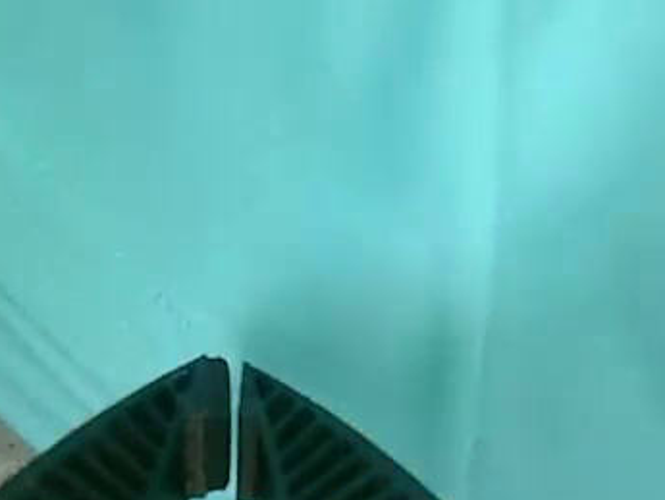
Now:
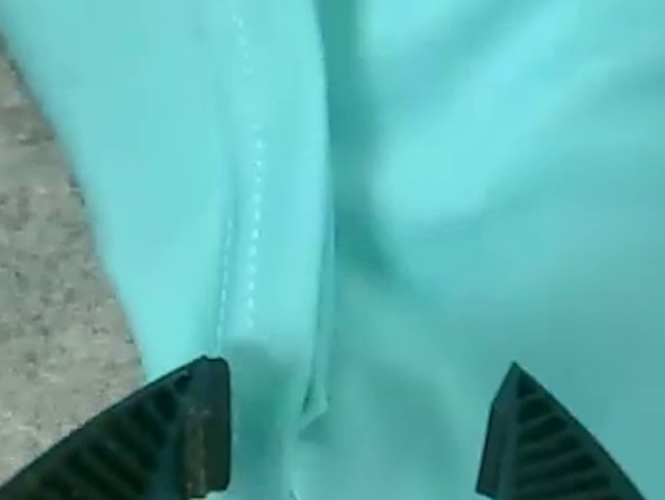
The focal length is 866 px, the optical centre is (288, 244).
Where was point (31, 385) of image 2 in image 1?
hidden
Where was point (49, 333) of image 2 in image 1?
hidden
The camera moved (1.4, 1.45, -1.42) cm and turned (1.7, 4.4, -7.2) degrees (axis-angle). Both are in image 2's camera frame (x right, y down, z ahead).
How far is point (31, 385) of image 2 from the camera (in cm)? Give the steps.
Same point in image 1: hidden, so can't triangulate
Depth by eye ≈ 16.6 cm
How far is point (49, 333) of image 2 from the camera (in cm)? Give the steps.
Same point in image 1: hidden, so can't triangulate
Depth by eye ≈ 16.0 cm
